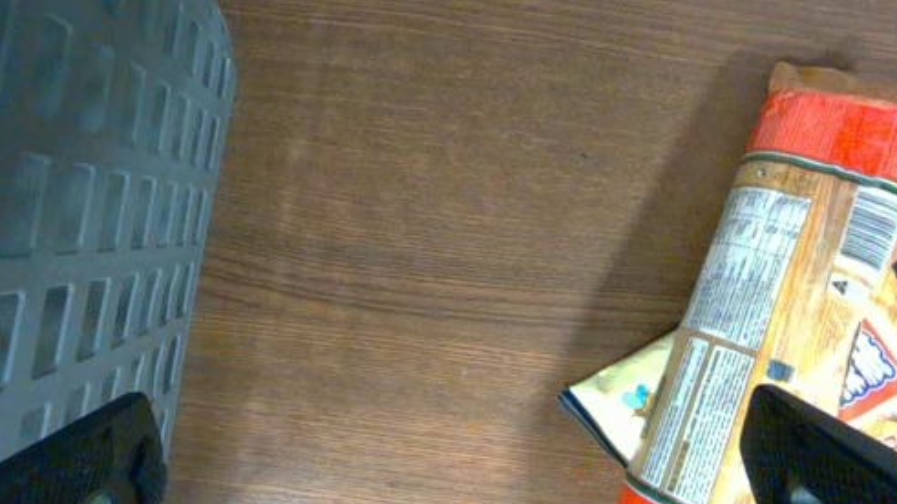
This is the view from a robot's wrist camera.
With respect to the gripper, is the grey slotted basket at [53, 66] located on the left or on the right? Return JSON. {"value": "left"}
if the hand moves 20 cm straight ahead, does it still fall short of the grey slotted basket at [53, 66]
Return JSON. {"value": false}
